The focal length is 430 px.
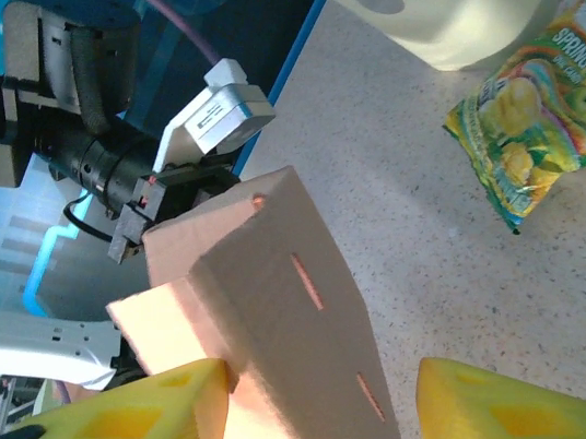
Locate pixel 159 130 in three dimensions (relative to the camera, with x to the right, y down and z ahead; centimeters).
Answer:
(-22.5, -15.0, 73.4)

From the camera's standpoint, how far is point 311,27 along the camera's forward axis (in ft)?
2.334

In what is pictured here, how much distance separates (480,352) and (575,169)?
0.445 feet

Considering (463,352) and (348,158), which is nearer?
(463,352)

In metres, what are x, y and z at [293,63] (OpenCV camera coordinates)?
(0.001, -0.265, 0.728)

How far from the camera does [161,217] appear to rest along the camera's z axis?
25.7 centimetres

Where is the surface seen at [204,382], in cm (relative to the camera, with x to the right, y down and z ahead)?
(-1.6, 3.0, 8.0)

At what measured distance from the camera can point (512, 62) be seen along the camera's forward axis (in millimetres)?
303

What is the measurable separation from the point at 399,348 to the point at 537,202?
161mm

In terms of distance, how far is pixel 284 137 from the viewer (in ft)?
2.123

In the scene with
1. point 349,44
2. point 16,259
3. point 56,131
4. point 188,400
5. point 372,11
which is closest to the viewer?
point 188,400

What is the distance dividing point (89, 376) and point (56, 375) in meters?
0.032

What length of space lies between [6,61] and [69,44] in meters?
0.045

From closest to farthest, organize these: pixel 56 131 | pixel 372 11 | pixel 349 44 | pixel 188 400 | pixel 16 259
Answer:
pixel 188 400
pixel 56 131
pixel 372 11
pixel 349 44
pixel 16 259

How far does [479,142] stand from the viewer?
0.309m

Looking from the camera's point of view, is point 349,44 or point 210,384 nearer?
point 210,384

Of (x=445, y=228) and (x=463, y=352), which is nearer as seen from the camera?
(x=463, y=352)

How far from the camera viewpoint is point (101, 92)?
269 millimetres

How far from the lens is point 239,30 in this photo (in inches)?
27.95

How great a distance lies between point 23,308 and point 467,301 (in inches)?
30.02

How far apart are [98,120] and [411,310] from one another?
0.272 meters

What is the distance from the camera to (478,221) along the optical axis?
322 mm

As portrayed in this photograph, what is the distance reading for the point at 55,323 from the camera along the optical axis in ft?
1.569
